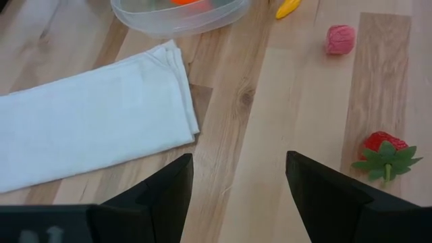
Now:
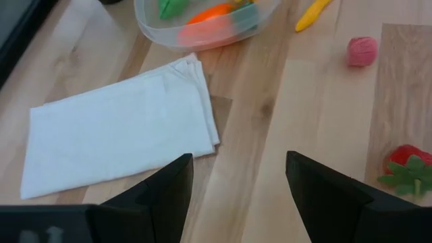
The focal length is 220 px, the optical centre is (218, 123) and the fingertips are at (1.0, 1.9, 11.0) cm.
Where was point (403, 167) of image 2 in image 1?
[376, 153]
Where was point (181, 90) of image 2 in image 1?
[159, 79]
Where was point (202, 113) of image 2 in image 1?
[181, 102]
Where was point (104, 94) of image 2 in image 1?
[77, 82]
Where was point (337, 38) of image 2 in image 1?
[316, 26]
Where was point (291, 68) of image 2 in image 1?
[272, 56]
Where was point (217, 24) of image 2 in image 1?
[197, 9]
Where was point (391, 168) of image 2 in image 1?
[365, 154]
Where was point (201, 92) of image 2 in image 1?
[180, 81]
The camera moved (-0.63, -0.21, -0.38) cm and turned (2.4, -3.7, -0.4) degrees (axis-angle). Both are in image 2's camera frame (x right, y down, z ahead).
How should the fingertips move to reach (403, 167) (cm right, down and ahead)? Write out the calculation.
Match in image 1: (376, 153)
Lens distortion: small
Without the rotation = (376, 153) rotated by (-2.4, 3.7, 0.4) degrees = (400, 165)
Shift in x = 400 - 403 = -3 px, too small to triangulate
Depth: about 16.2 cm
Right of the camera: about 13.9 cm
Down from the camera: about 3.3 cm
From the fingertips = (right, down, depth) - fingertips = (13.9, 3.3, 16.2) - (1.0, 1.9, 11.0) = (12.9, 1.4, 5.2) cm
If I closed now, would that point be between the fingertips? no
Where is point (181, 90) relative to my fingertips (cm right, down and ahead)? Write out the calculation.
Match in image 1: (159, 79)
Lens distortion: small
Without the rotation = (159, 79) rotated by (-2.4, 3.7, 0.4) degrees = (175, 89)
Shift in x = 175 - 181 = -6 px, too small to triangulate
Depth: about 24.8 cm
Right of the camera = (x - centre x) * depth / focal length = (181 - 218) * 24.8 / 220 = -4.2 cm
Down from the camera = (y - centre y) * depth / focal length = (90 - 123) * 24.8 / 220 = -3.7 cm
From the fingertips = (right, down, depth) - fingertips = (-4.2, -3.7, 24.8) - (1.0, 1.9, 11.0) = (-5.2, -5.6, 13.8) cm
If I closed now, would that point be between the fingertips? no
